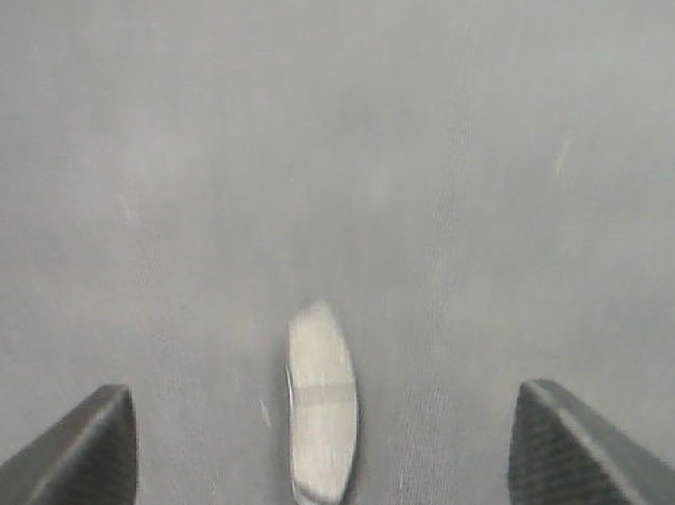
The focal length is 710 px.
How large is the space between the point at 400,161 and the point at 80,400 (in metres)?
0.25

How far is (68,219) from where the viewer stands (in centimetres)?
45.1

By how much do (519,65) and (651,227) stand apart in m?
0.16

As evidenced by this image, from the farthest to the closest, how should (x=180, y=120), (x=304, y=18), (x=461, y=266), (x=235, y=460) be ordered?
(x=304, y=18), (x=180, y=120), (x=461, y=266), (x=235, y=460)

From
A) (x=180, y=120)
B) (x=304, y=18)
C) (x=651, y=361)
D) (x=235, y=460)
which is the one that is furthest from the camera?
(x=304, y=18)

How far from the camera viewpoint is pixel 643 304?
1.359ft

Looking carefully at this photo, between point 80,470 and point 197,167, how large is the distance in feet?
1.31

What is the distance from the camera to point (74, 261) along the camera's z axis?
17.01 inches

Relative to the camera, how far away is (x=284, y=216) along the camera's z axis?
453 millimetres

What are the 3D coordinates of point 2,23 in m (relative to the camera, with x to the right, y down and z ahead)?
(-0.265, -0.181, 0.567)

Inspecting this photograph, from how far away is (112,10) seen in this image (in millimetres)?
577

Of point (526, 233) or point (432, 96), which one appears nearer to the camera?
point (526, 233)

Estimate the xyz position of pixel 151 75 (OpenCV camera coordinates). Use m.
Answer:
(-0.138, -0.131, 0.531)

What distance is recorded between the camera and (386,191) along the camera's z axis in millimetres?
464

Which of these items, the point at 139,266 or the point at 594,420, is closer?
the point at 594,420

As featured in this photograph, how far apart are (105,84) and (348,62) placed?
180 mm

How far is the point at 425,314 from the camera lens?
1.346 ft

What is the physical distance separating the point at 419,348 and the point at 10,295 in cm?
23.8

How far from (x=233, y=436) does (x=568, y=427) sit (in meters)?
0.29

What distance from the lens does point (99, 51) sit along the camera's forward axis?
548 millimetres

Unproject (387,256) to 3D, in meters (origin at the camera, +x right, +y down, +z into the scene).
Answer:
(0.030, 0.003, 0.434)

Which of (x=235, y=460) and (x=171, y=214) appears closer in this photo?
(x=235, y=460)

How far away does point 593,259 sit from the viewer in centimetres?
43.2
